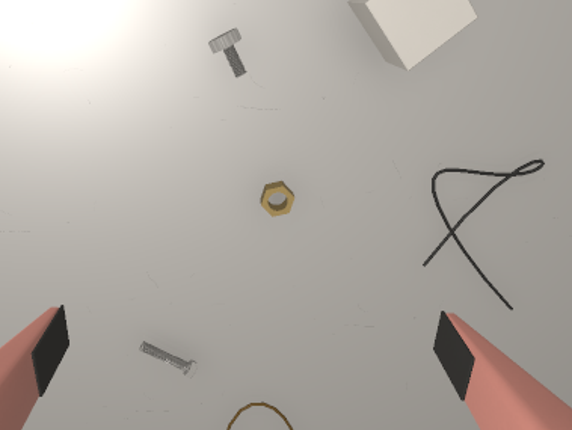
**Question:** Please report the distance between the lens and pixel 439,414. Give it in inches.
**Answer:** 21.9 inches.

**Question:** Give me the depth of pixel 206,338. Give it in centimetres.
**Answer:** 48.1 centimetres.

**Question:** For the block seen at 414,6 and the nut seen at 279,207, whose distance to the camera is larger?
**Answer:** The nut.

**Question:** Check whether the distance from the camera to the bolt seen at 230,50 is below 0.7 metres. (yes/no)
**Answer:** Yes.

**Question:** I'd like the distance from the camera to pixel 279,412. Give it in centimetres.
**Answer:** 52.9 centimetres.

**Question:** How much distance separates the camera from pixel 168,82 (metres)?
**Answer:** 0.377 metres.

